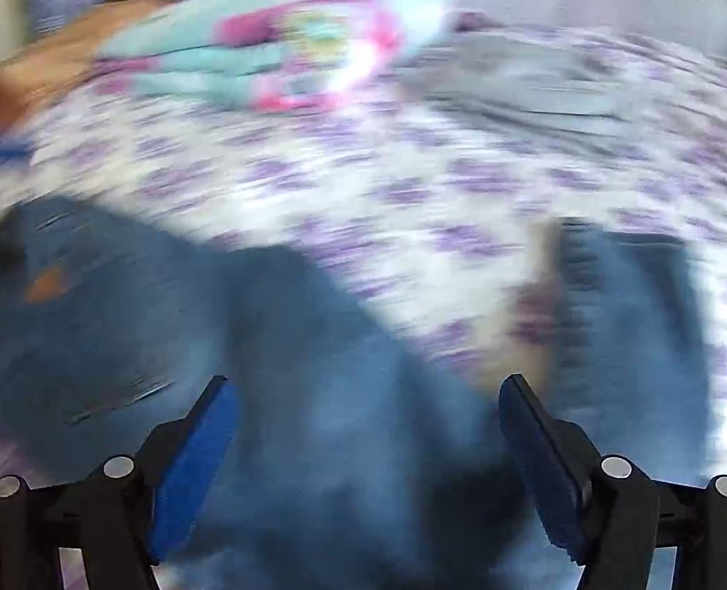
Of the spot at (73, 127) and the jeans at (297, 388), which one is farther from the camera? spot at (73, 127)
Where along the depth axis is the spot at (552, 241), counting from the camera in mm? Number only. 315
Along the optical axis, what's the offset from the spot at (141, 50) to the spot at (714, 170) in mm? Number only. -87
